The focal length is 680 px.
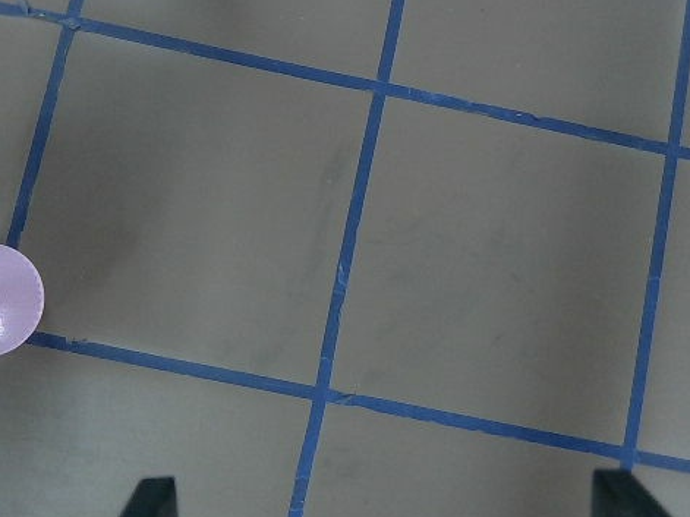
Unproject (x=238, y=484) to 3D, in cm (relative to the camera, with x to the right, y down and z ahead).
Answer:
(-7.8, 16.5, 50.1)

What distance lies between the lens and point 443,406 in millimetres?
517

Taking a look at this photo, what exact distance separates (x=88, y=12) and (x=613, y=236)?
0.442 meters

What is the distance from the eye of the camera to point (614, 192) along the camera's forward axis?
53.9 cm

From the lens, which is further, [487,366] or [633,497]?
[487,366]

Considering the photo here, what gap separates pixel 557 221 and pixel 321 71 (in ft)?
0.715

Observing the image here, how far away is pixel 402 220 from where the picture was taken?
524 millimetres

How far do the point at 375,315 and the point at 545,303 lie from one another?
0.132m

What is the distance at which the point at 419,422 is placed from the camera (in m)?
0.515

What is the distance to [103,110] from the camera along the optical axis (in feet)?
1.679

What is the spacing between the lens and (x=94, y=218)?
506 millimetres

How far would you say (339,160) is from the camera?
1.718ft

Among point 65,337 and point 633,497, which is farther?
point 65,337

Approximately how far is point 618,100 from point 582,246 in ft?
0.401

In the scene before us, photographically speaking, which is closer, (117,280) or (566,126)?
(117,280)

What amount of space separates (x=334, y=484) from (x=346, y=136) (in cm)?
26.1

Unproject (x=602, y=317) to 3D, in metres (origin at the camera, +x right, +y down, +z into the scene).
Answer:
(0.199, 0.045, 0.531)

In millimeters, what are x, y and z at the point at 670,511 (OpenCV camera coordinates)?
(246, 192, 525)

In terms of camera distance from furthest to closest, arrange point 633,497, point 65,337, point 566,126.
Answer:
point 566,126 > point 65,337 > point 633,497

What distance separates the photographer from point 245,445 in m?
0.503

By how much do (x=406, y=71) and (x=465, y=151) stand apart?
0.078 metres

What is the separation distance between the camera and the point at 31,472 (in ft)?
1.607

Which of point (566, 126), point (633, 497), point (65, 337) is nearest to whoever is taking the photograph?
point (633, 497)
